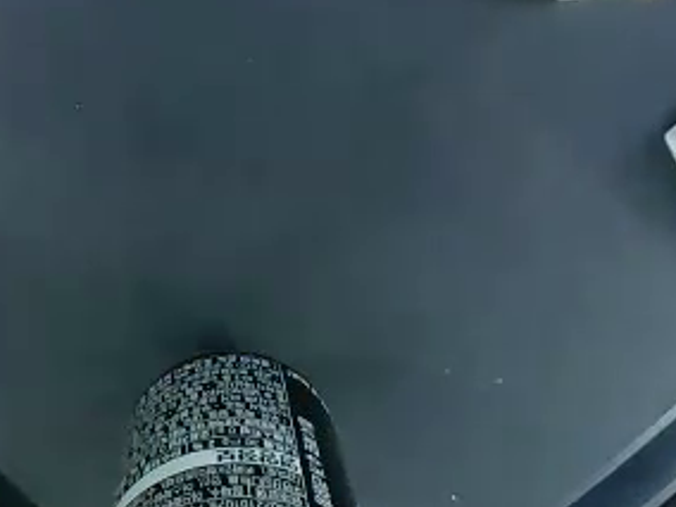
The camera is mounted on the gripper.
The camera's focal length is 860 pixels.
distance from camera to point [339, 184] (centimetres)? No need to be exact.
That's 22cm.
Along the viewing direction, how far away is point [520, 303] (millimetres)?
Depth: 238mm.
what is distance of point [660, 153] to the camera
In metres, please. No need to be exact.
Its depth is about 0.23m.
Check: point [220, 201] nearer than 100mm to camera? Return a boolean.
False
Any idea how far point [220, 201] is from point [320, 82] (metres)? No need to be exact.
Roughly 0.04m.
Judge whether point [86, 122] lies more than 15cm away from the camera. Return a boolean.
True
